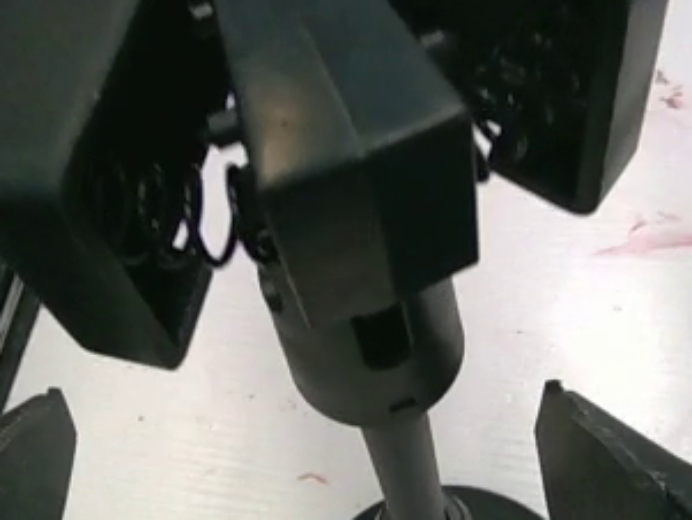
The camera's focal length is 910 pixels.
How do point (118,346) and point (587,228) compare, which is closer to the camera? Point (118,346), by the look of it.
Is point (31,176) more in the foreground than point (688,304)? yes
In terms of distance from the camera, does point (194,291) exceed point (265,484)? no
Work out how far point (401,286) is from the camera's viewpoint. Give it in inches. Maybe 2.7 inches.
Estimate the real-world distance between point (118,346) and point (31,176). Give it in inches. 0.8 inches
